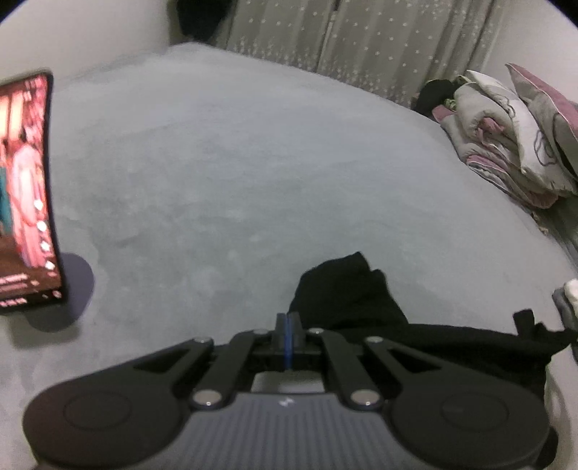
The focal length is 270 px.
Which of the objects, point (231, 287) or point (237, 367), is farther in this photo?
point (231, 287)

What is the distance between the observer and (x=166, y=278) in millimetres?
216

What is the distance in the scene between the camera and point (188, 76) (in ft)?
2.213

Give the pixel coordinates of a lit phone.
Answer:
(25, 191)

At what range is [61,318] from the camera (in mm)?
160

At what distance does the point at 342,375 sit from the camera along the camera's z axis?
0.228 feet

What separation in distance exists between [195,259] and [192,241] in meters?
0.023

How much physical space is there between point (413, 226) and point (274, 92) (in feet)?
1.953

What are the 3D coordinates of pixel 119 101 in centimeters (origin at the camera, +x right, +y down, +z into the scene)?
(-38.6, -35.4, 46.0)

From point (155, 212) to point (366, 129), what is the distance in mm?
597

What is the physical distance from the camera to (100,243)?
0.219 metres

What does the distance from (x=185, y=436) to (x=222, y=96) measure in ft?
2.290

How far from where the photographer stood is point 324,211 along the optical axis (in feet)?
1.104

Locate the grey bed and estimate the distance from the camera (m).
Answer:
[224,152], 0.381 m

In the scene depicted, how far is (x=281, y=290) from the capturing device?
240 mm

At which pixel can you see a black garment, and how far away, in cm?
(346,293), 23.1 cm

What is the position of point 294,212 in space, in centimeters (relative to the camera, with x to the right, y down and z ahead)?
(1.0, -5.0, 32.0)

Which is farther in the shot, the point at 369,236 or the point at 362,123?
the point at 362,123

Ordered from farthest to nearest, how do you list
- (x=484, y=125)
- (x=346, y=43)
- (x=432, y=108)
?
(x=346, y=43), (x=432, y=108), (x=484, y=125)

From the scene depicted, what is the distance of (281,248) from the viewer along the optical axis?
0.276 metres
